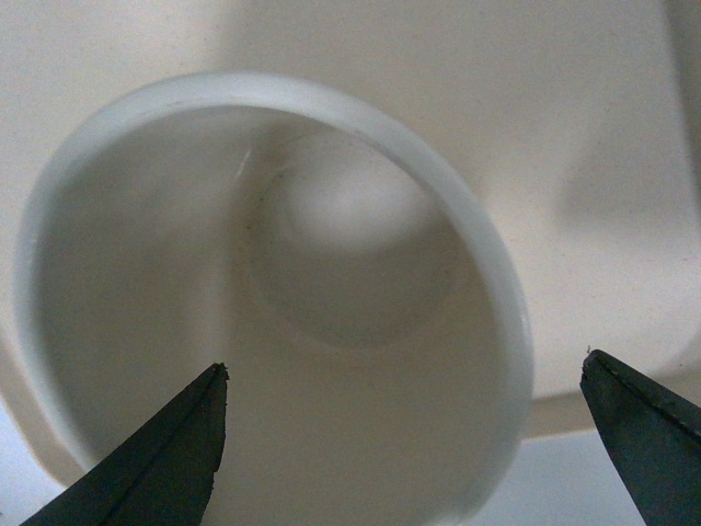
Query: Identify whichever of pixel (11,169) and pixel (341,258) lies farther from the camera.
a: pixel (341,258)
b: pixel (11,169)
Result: b
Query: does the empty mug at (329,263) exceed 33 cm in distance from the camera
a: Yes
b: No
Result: b
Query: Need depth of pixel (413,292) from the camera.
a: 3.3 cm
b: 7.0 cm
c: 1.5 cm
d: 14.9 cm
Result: d
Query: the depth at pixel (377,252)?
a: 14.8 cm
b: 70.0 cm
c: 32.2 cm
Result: a
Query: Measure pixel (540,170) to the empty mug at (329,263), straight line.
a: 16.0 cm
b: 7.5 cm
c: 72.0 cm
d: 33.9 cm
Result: b
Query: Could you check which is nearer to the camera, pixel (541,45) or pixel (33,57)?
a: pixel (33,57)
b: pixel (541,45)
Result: b
